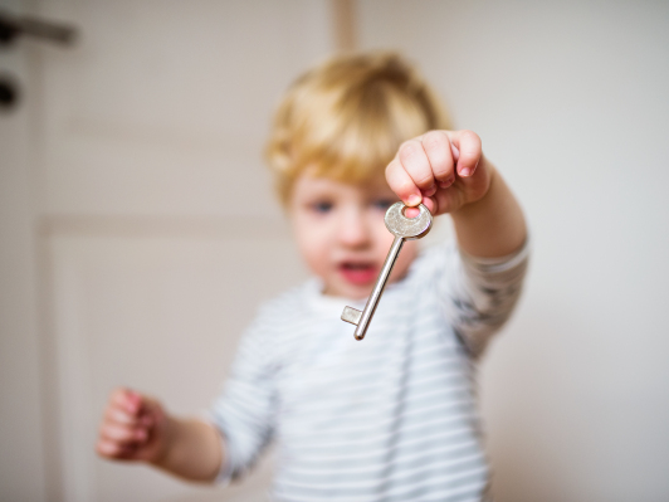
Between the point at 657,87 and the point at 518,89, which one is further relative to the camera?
the point at 518,89

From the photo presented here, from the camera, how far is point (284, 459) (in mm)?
516

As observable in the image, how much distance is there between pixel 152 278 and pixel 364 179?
0.51 m

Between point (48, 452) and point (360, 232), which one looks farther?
point (48, 452)

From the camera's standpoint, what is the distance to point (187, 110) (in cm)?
89

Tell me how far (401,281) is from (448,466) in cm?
17

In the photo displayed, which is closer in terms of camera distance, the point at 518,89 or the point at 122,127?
the point at 518,89

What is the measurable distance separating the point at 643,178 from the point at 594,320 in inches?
7.8

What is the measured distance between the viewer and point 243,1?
961mm

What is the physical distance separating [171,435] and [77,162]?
479 mm

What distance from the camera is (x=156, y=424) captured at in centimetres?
48

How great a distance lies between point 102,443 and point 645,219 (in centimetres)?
50

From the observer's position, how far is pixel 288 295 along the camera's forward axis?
0.61 metres

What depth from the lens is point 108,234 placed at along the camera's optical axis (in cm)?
80

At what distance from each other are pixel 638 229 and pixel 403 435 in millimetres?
266

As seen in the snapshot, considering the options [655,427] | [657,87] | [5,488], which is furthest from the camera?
[5,488]

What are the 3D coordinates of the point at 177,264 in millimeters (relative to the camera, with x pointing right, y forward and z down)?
(-269, 868, 24)

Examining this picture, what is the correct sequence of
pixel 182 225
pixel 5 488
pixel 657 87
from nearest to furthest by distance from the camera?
pixel 657 87, pixel 5 488, pixel 182 225

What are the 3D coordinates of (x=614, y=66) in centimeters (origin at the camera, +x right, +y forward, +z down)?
(23, 40, -15)

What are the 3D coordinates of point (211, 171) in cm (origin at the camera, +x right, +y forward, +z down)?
(-22, 91, -14)

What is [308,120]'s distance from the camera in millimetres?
513

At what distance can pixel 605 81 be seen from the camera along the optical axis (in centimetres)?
41

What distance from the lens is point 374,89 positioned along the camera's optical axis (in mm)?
501
